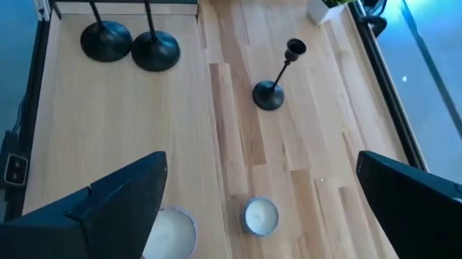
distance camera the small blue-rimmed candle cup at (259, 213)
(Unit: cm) ~45.4 cm
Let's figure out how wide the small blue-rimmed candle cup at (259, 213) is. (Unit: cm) ~6.1 cm
